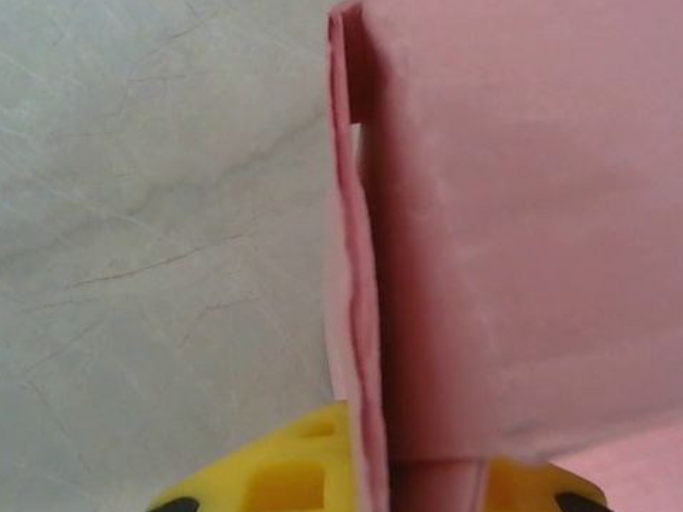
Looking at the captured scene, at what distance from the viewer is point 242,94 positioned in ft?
0.469

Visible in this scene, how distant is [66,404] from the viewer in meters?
0.131

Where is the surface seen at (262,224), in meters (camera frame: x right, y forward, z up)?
(-0.019, 0.140, 0.008)

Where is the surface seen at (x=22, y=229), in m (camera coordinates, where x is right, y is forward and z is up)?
(-0.075, 0.134, 0.006)

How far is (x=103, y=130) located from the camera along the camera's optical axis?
0.138m

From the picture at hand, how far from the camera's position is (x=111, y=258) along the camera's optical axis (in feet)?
0.445

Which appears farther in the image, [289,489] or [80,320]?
[80,320]

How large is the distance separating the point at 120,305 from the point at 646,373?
0.414ft

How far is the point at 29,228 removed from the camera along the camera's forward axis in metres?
0.134

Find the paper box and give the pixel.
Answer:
(591, 196)

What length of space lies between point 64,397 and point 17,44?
0.284 ft

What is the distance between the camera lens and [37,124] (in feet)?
0.450

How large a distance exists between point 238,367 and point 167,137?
0.059 m

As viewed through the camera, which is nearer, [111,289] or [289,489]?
[289,489]

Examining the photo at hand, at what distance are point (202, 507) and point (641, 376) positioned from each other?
11.0 cm

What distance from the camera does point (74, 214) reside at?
0.136 metres

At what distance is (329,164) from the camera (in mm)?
143
